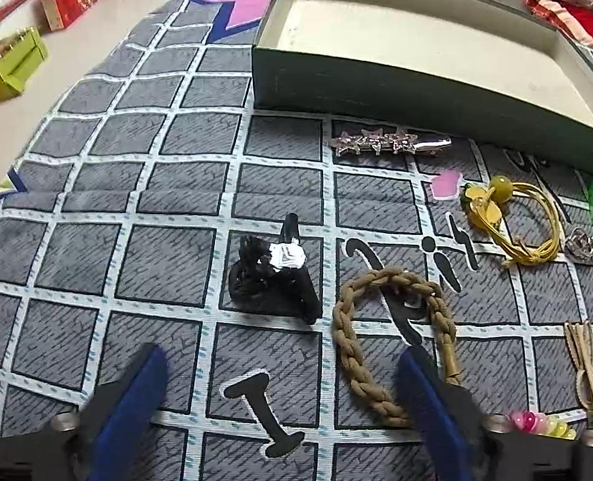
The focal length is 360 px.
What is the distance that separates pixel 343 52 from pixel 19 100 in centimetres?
155.6

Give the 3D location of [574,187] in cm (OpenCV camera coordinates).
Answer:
(17.7, -3.5, 18.1)

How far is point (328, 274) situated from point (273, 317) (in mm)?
27

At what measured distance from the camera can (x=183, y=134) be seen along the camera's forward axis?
0.179 metres

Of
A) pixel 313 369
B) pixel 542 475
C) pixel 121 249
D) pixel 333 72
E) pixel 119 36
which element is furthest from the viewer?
pixel 119 36

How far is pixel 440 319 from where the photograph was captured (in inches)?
4.96

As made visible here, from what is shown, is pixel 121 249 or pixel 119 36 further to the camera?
pixel 119 36

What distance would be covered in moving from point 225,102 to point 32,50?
1.728 meters

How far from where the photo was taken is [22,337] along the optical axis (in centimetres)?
11.6

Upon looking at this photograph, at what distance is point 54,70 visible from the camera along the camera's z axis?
4.031 feet

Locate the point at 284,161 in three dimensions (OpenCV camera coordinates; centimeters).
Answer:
(-0.6, -3.8, 17.1)

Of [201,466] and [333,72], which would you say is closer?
[201,466]

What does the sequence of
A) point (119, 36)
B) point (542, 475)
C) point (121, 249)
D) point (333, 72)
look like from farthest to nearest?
1. point (119, 36)
2. point (333, 72)
3. point (121, 249)
4. point (542, 475)

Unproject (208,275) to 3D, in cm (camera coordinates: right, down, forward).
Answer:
(-3.4, 1.3, 13.8)

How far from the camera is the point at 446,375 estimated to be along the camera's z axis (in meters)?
0.116

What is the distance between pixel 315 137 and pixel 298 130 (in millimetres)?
10

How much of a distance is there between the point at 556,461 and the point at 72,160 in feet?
0.763

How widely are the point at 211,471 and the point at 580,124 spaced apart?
0.821 ft

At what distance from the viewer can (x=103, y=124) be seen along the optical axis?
18.4cm

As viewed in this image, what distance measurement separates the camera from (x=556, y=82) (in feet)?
0.833

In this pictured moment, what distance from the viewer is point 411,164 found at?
176 millimetres

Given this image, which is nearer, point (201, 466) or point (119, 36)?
point (201, 466)

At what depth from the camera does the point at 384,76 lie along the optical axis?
166 millimetres
